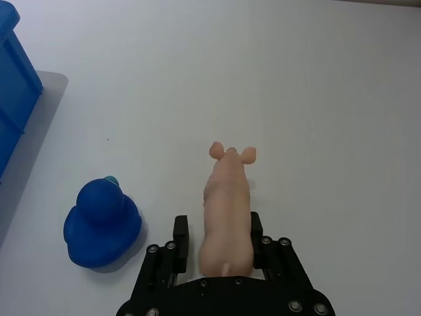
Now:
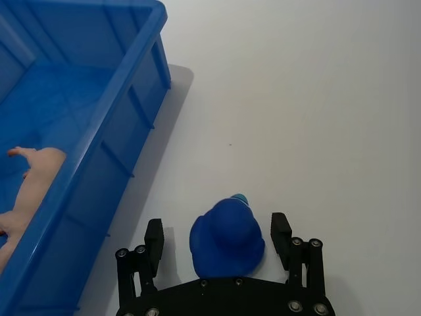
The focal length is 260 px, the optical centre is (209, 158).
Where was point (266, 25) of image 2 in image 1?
[140, 33]
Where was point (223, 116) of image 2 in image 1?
[100, 116]
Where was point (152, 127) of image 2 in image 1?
[22, 132]
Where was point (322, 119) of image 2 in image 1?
[193, 110]
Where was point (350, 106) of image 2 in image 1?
[215, 97]
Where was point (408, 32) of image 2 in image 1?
[256, 39]
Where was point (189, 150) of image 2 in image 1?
[65, 151]
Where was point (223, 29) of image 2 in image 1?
[98, 37]
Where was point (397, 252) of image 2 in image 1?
[259, 207]
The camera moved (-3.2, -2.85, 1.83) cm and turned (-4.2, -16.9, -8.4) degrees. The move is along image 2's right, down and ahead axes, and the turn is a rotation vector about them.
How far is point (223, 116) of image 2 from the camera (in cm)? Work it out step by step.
In image 1: (100, 116)
Lens distortion: small
Without the rotation = (100, 116) rotated by (4.2, 16.9, 8.4) degrees = (189, 91)
Shift in x = 189 - 223 = -34 px
Pixels from centre = 189 - 209 = -20 px
Depth = (focal length * move right - pixels from centre * move ahead) / shift = (260 * (-3.2) - (-20) * 1.83) / (-34) = (-832 - (-36.6)) / (-34) = -795.4 / (-34) = 23.4 cm
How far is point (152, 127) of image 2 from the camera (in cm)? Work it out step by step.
In image 1: (22, 132)
Lens distortion: small
Without the rotation = (22, 132) rotated by (4.2, 16.9, 8.4) degrees = (125, 99)
Shift in y = 99 - 127 = -28 px
Pixels from centre = 99 - 158 = -59 px
Depth = (focal length * move down - pixels from centre * move ahead) / shift = (260 * (-2.85) - (-59) * 1.83) / (-28) = (-741 - (-107.97)) / (-28) = -633.03 / (-28) = 22.6 cm
